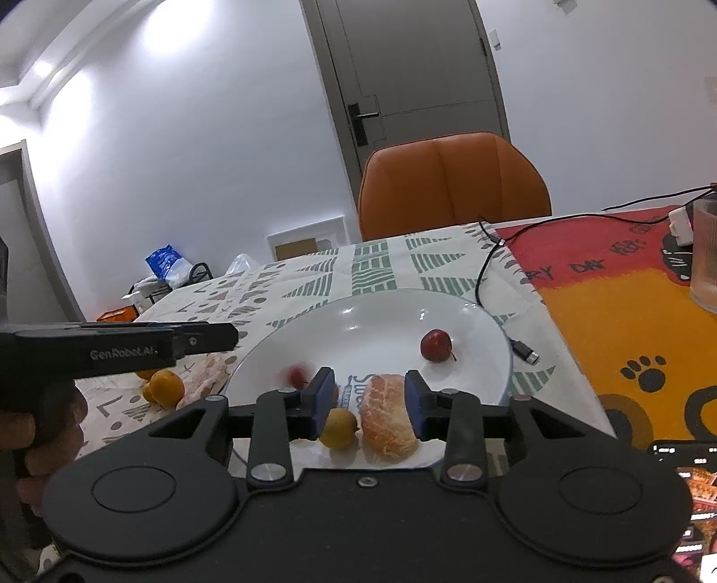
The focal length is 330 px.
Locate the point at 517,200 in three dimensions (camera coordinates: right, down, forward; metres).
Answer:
(0.367, -0.233, 0.739)

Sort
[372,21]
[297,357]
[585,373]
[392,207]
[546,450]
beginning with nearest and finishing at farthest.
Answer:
[546,450], [585,373], [297,357], [392,207], [372,21]

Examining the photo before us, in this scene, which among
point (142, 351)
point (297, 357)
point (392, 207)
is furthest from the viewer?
point (392, 207)

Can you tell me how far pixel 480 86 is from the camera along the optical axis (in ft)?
4.612

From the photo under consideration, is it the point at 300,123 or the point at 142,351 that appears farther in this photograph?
the point at 300,123

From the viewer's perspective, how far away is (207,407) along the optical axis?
3.14 inches

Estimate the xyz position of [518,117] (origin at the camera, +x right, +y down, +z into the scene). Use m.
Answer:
(0.723, -0.855, 1.319)

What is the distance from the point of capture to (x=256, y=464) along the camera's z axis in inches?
2.29

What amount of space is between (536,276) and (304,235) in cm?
157.1

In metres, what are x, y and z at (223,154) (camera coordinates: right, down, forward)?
(-0.813, -0.798, 1.644)

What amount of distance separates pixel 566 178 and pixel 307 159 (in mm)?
1257

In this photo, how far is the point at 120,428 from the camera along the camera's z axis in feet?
0.863

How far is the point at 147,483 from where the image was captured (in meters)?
0.045

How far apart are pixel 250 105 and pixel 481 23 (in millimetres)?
1316

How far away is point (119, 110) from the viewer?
148.4 cm

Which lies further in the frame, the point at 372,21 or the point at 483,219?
the point at 372,21

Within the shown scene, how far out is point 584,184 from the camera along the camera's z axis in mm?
942

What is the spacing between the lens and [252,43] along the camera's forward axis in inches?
53.26

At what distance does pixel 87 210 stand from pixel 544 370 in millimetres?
2819

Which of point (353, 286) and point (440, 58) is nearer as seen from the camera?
point (353, 286)

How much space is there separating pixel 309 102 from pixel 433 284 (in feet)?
5.071

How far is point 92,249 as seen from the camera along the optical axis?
1.934m

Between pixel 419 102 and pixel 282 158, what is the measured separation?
779 mm
